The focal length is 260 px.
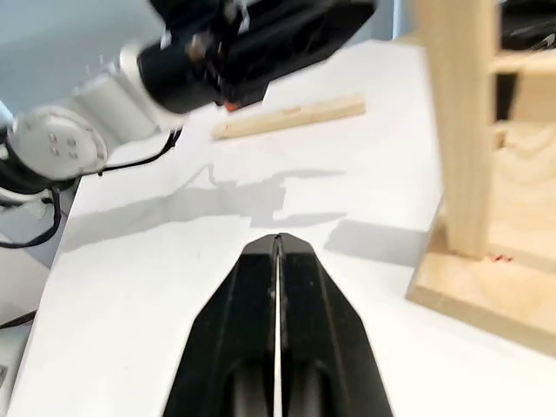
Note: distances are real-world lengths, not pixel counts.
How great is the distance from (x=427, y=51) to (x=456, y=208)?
3.44 inches

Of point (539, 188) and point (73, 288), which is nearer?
point (539, 188)

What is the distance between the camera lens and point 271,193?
309mm

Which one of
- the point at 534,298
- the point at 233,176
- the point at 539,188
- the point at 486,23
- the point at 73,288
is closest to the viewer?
the point at 486,23

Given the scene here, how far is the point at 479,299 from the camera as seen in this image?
0.509 feet

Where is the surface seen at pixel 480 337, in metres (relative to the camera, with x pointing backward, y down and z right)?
(-0.158, 0.068, 0.122)

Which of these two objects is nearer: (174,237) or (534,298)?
(534,298)

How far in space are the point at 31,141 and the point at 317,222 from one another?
244mm

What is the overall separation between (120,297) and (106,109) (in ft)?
0.526

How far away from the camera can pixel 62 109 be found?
0.197 m

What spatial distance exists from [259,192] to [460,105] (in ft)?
0.738

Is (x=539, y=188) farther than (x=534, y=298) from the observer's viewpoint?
Yes

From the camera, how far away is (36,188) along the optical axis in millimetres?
232

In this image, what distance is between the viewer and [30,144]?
203 mm

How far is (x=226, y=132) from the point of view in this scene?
1.486 feet

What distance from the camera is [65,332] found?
22.8 centimetres

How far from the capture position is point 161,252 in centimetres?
27.4

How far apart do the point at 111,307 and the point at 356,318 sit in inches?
9.73

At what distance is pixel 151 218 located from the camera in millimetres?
324

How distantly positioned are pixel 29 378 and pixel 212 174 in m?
0.276

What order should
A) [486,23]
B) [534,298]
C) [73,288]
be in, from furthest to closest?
[73,288]
[534,298]
[486,23]

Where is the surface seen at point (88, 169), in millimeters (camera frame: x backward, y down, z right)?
(-224, -46, -161)

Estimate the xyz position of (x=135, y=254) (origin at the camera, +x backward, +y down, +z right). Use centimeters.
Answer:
(-28.1, 3.3, -15.2)
